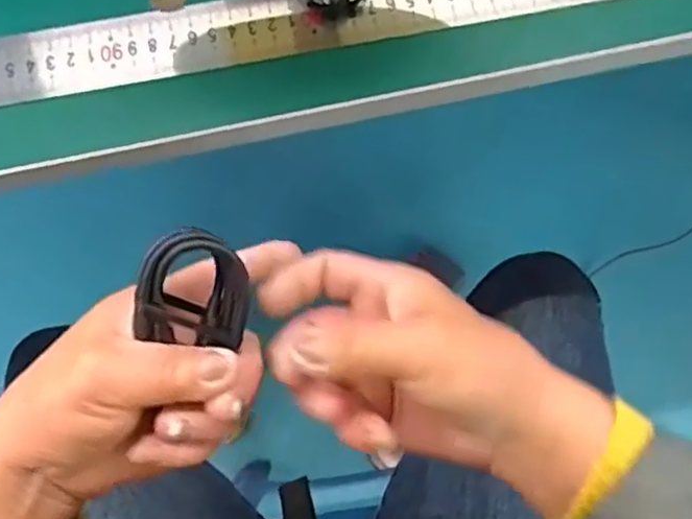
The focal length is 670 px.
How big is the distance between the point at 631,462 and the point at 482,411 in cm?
5.9

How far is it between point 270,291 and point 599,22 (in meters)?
0.214

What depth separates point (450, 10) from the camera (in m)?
0.332

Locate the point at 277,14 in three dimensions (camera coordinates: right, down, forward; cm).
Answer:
(-3.4, -12.3, 33.7)

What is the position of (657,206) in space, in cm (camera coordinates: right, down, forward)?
(57.8, -9.9, 121.6)

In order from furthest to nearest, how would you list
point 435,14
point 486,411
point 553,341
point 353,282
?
1. point 553,341
2. point 435,14
3. point 353,282
4. point 486,411

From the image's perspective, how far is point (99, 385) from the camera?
0.790ft

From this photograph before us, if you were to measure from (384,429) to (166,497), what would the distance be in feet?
0.931

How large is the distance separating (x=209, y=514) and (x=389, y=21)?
0.367 meters

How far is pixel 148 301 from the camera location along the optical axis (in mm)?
256

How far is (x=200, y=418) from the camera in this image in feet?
0.842

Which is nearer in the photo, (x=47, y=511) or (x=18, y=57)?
(x=47, y=511)

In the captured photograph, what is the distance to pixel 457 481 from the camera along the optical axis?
1.475 ft

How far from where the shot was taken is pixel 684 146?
117.3cm

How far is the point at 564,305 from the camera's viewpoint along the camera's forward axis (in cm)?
55.0

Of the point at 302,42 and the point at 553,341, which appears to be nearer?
the point at 302,42

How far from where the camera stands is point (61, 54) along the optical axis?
0.336m

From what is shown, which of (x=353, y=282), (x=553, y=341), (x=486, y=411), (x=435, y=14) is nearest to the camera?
(x=486, y=411)

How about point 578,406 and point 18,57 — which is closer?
point 578,406

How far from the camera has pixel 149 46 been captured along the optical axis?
13.24 inches

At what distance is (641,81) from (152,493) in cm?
109.5

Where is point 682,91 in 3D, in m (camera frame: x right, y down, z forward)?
(0.596, -0.298, 1.159)

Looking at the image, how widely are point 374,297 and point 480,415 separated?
0.210 ft
